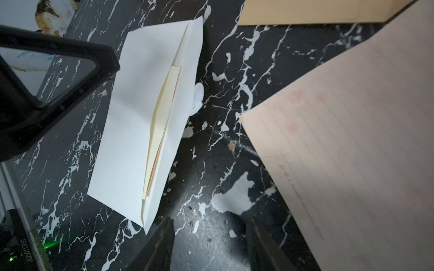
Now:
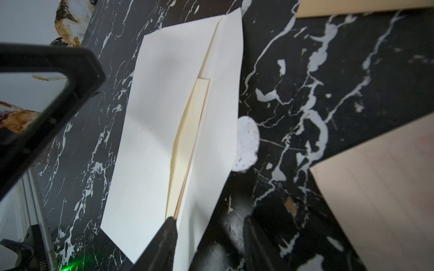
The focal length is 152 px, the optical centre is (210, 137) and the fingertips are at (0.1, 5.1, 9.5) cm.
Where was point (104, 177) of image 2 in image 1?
[90, 152]
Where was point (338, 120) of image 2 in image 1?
[258, 89]
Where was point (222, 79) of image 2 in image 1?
[189, 66]
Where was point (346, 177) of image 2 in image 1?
[257, 119]
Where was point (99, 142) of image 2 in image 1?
[85, 123]
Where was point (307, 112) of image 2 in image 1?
[242, 85]
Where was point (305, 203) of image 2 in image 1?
[239, 142]
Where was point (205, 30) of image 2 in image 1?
[177, 30]
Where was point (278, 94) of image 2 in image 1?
[226, 75]
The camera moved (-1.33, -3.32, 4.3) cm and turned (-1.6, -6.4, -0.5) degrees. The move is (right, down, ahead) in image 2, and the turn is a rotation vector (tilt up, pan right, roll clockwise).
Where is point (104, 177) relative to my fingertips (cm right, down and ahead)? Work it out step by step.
In image 1: (90, 152)
Lens distortion: small
Corrected for the turn = (90, 152) rotated by (1.6, 6.4, 0.5) degrees = (116, 146)
Shift in y = 146 - 177 = -31 px
Pixels from centre = 146 - 137 = 9 px
Depth = (focal length × move down - pixels from centre × move ahead) / shift = (152 × (-3.32) - 9 × 4.3) / (-31) = (-504.64 - 38.7) / (-31) = -543.34 / (-31) = 17.5 cm
Right of the camera ≈ -12.2 cm
Down from the camera ≈ 4.3 cm
From the fingertips = (right, down, depth) - fingertips = (-12.2, 4.3, 17.5) - (0.1, 5.1, 9.5) = (-12.3, -0.8, 8.0) cm
Between the fingers? no
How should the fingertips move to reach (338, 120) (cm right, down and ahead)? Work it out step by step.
In image 1: (258, 89)
Lens distortion: small
Corrected for the turn = (258, 89) rotated by (1.6, 6.4, 0.5) degrees = (278, 83)
Shift in x = 278 - 338 = -60 px
Pixels from centre = 278 - 210 = 68 px
Depth = (focal length × move right - pixels from centre × move ahead) / shift = (152 × (-1.33) - 68 × 4.3) / (-60) = (-202.16 - 292.4) / (-60) = -494.56 / (-60) = 8.2 cm
Right of the camera = (x - centre x) × depth / focal length = (338 - 210) × 8.2 / 152 = 6.9 cm
Down from the camera = (y - centre y) × depth / focal length = (120 - 137) × 8.2 / 152 = -0.9 cm
From the fingertips = (right, down, depth) - fingertips = (6.9, -0.9, 8.2) - (0.1, 5.1, 9.5) = (6.8, -6.0, -1.3) cm
Between the fingers? no
